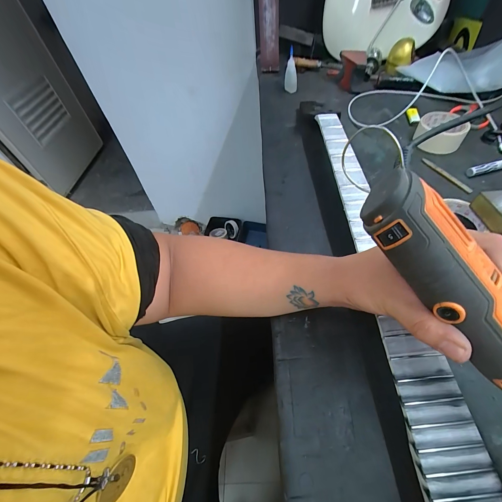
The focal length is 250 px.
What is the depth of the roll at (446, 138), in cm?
50.2
